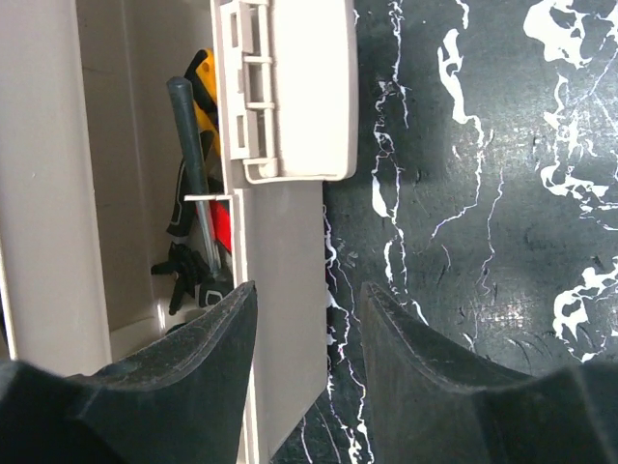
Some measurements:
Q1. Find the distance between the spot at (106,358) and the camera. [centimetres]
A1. Roughly 22.0 centimetres.

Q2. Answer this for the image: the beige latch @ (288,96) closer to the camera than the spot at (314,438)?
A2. Yes.

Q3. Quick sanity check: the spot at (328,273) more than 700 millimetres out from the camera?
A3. No.

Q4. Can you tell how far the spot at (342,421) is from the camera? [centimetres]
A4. Roughly 31.0 centimetres.

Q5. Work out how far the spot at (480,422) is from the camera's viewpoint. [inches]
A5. Roughly 1.9 inches.

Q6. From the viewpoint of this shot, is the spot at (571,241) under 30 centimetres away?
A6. Yes.

